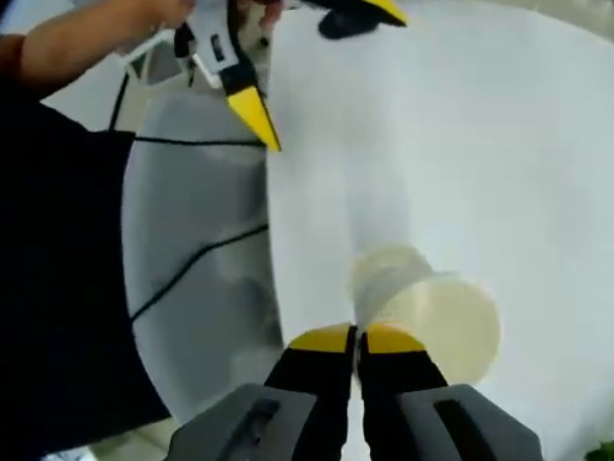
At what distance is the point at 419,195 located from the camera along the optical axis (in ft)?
0.979

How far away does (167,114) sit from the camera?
0.243 metres

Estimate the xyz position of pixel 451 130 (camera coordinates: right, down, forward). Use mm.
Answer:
(190, -133, 289)

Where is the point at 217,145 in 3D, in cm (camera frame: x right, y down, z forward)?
(-11.9, -10.6, 31.0)

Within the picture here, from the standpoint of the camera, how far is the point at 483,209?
27.6cm

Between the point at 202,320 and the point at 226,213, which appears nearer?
the point at 202,320

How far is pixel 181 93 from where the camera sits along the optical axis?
248 mm

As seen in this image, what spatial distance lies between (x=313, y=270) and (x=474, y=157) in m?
0.261

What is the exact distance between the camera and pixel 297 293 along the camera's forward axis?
1.091 feet

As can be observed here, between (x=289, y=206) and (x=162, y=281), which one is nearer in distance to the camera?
(x=162, y=281)

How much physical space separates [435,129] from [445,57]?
138 mm

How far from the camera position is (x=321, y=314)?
324mm

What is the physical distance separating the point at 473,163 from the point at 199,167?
35.0cm

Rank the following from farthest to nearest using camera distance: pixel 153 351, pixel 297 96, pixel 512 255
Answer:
pixel 297 96 → pixel 512 255 → pixel 153 351

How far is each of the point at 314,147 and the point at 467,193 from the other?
0.692ft

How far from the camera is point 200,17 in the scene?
0.433ft

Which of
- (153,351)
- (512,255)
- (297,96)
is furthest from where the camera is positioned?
(297,96)

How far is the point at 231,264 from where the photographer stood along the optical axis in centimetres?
33.2

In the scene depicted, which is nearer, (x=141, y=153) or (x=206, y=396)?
(x=141, y=153)

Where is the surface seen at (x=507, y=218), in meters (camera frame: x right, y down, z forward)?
(0.260, -0.011, 0.266)

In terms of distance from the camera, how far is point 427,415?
1.87 inches

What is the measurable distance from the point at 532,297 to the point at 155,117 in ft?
1.735

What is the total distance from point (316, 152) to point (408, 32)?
26.1cm
